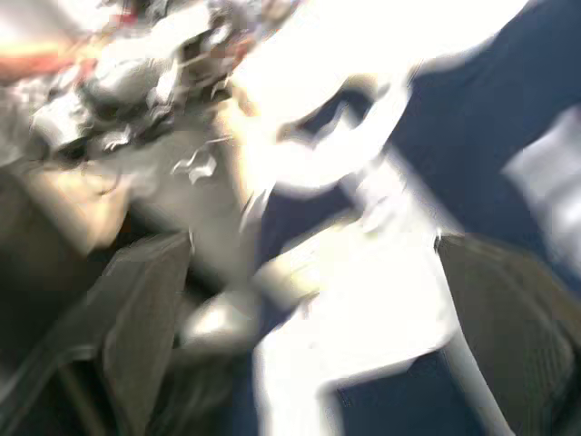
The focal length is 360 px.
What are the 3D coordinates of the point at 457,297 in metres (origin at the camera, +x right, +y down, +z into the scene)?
(0.047, 0.022, 0.096)

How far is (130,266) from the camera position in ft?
0.24

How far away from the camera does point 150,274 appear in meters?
0.07

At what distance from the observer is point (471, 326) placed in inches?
3.47

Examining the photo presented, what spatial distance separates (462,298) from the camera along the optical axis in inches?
3.65

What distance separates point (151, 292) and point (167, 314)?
0.01 metres

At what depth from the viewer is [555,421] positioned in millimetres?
62

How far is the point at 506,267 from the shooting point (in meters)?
0.07

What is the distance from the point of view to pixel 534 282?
0.07 m

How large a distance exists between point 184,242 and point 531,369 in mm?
84

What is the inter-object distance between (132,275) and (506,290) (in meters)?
0.07

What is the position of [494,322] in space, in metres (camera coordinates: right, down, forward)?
(0.045, 0.023, 0.077)

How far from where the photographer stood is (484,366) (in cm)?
8.3

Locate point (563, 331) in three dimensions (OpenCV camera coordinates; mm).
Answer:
(46, 19, 59)

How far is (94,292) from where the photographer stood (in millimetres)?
69
